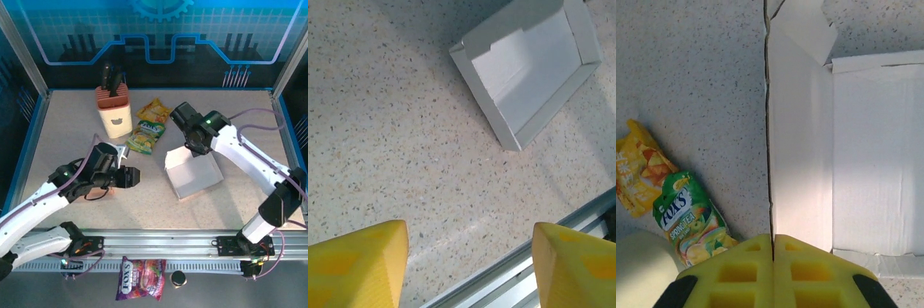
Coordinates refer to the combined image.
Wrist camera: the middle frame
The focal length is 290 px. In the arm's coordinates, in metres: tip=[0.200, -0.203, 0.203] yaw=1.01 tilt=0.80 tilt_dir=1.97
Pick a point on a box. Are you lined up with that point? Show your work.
Box: pixel (532, 74)
Spot straight below the gripper: (365, 197)
Gap right in the image ~ 0.200 m
Gap up in the image ~ 0.152 m
Image right, in the arm's axes = (cos(yaw), sin(yaw)) = (cos(1.01), sin(1.01)) = (0.532, 0.847)
Image up, in the arm's axes = (-sin(yaw), cos(yaw)) = (-0.847, 0.532)
Move = gap right * image right + gap up * image up = 0.200 * (0.532, 0.847) + 0.152 * (-0.847, 0.532) = (-0.022, 0.250) m
New position = tip + move = (0.200, -0.203) + (-0.022, 0.250) = (0.178, 0.047) m
Length of the move = sqrt((-0.022)**2 + 0.250**2) = 0.251 m
Lined up (within 0.02 m)? 0.251 >= 0.02, so no
